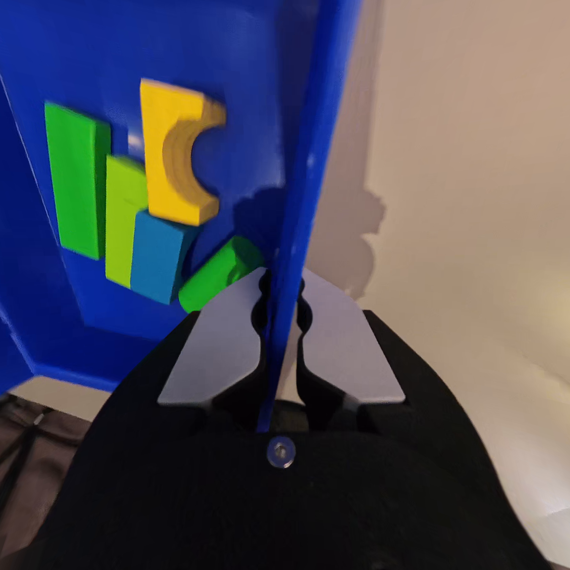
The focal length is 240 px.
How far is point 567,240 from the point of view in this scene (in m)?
0.143

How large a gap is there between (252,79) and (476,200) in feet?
0.470

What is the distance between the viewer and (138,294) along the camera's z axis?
210mm

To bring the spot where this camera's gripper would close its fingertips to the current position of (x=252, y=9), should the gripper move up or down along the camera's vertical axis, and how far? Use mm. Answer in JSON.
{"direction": "up", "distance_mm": 125}

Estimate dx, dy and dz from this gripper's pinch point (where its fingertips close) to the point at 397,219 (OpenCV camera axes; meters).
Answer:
(0.073, -0.035, 0.007)

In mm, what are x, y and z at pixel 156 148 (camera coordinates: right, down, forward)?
(-66, -69, 122)

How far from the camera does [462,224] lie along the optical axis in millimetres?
147

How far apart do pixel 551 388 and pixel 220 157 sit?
312 millimetres

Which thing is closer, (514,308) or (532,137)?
(532,137)

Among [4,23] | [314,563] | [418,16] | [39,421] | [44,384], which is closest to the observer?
[314,563]

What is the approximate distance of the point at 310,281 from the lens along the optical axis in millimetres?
115

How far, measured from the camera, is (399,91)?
123mm

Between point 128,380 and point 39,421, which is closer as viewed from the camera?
point 128,380

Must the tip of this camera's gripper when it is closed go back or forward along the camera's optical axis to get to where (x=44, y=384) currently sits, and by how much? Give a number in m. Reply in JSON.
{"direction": "forward", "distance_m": 0.165}

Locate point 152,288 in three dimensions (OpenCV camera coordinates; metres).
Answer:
(-0.093, 0.002, 0.167)

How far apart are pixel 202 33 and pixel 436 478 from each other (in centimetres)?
19.4

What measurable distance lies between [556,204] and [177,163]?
215 mm

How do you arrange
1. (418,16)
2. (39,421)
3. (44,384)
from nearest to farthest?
(418,16), (44,384), (39,421)

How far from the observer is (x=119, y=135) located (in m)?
0.148

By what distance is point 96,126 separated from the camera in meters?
0.136

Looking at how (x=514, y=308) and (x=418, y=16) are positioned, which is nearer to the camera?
(x=418, y=16)

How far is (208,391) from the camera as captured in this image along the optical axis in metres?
0.066

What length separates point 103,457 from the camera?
0.173ft

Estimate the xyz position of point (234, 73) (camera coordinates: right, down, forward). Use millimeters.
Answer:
(-27, -112, 126)

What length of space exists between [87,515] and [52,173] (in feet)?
0.620

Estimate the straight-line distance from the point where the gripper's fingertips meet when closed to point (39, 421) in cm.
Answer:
52.2

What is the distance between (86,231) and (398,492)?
21.2 cm
